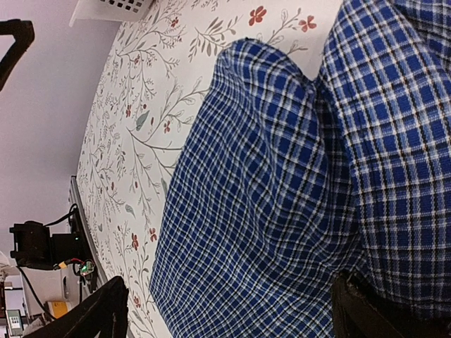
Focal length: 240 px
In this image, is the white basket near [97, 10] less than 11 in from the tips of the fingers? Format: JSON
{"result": false}
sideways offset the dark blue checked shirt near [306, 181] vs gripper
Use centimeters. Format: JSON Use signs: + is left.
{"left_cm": -2.6}
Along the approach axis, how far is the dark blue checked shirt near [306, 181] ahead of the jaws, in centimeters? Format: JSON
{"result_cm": 0.7}
